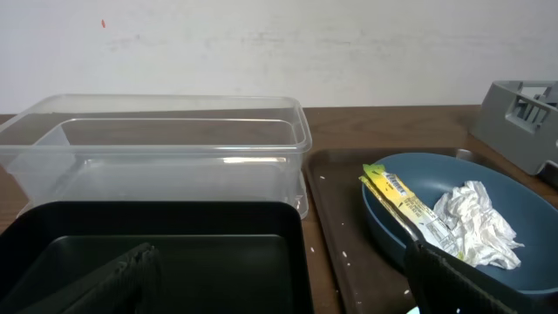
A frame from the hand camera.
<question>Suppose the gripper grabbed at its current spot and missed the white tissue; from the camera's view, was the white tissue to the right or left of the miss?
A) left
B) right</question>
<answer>B) right</answer>
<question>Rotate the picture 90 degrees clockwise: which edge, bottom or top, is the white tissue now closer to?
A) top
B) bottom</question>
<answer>B) bottom</answer>
